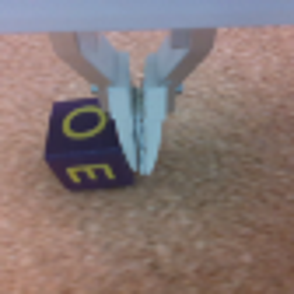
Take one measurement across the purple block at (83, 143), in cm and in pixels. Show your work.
Physical span ~ 3.2 cm
Edge pixels: (47, 143), (117, 143)
Span in pixels = 117 - 47 = 70 px
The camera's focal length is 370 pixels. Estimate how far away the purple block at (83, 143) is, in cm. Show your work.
Distance from the camera = focal length * physical span / span in pixels = 370 * 3.2 / 70 = 16.9 cm
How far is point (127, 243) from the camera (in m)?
0.175
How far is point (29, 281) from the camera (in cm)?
16.9
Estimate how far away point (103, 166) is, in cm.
25.3
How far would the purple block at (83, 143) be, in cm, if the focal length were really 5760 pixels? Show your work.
Distance from the camera = focal length * physical span / span in pixels = 5760 * 3.2 / 70 = 263.3 cm
